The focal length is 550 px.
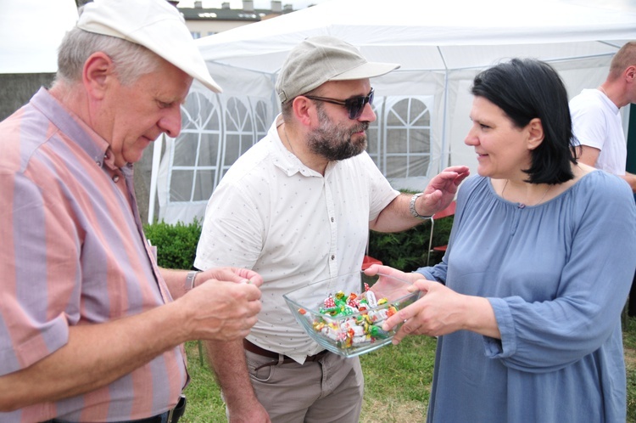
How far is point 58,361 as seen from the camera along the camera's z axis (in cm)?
122

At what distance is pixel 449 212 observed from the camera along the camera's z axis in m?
6.12

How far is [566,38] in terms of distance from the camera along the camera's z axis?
4.88 metres

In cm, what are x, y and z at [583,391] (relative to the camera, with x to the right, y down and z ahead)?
(93, 63, 191)

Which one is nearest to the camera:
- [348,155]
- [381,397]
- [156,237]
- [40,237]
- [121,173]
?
[40,237]

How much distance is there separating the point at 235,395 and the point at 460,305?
3.03 feet

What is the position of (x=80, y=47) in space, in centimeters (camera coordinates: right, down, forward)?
(-61, -42, 139)

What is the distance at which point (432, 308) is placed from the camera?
69.1 inches

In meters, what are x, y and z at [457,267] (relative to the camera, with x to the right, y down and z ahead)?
(0.53, 0.21, 2.09)

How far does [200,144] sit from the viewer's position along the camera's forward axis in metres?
6.85

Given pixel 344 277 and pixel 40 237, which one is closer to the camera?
pixel 40 237

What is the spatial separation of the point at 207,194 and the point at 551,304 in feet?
19.1

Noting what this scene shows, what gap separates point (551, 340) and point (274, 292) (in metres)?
1.08

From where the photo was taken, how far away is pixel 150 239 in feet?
19.5

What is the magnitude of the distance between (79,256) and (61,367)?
25cm

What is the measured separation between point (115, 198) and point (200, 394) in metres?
3.25

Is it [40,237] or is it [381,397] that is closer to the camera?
[40,237]

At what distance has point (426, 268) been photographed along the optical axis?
2.43m

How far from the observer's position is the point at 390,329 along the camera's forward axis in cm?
181

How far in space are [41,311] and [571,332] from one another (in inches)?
60.1

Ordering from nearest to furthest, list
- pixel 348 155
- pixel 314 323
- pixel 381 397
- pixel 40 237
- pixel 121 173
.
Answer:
1. pixel 40 237
2. pixel 121 173
3. pixel 314 323
4. pixel 348 155
5. pixel 381 397

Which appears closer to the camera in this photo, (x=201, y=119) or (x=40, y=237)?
(x=40, y=237)

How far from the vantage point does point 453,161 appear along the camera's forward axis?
8492mm
